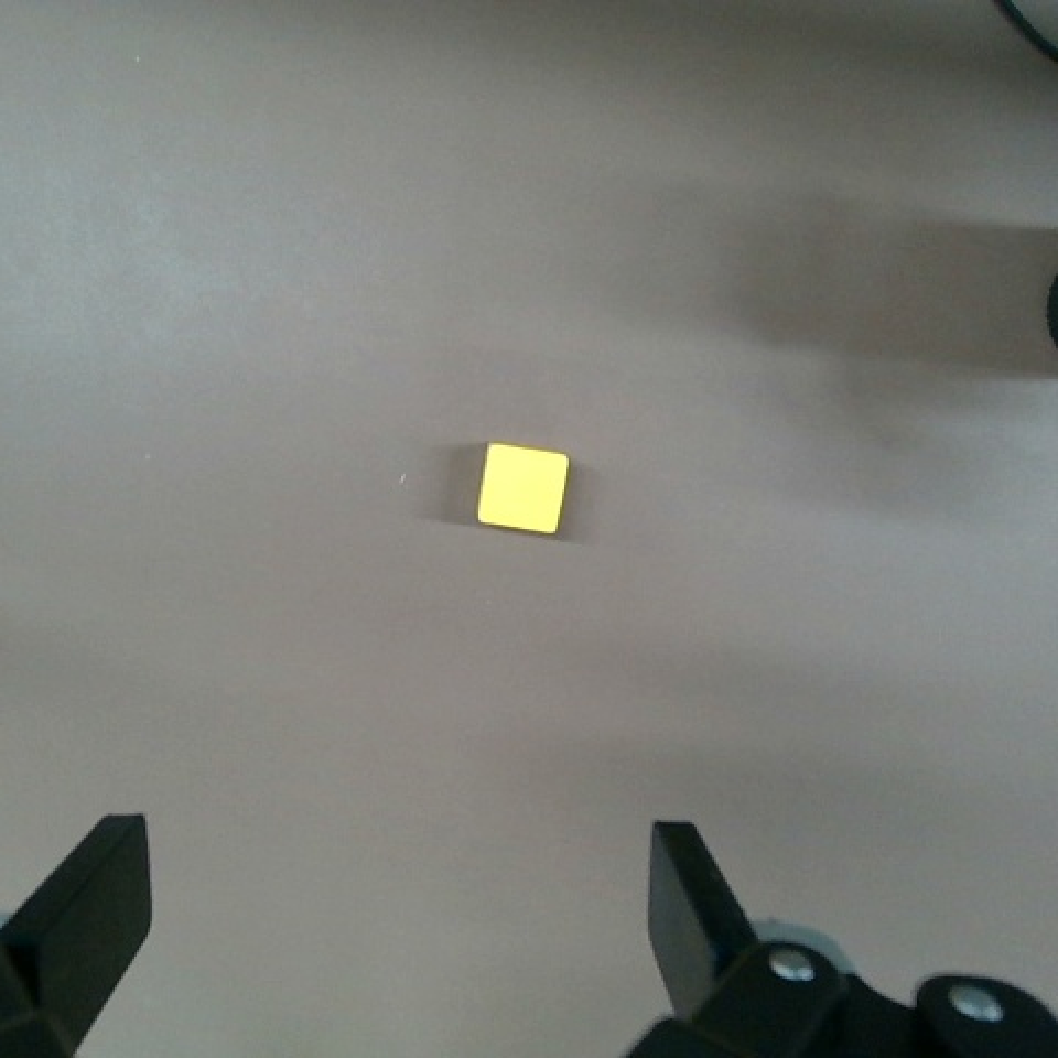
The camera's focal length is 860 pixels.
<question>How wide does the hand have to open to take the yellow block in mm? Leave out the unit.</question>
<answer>49</answer>
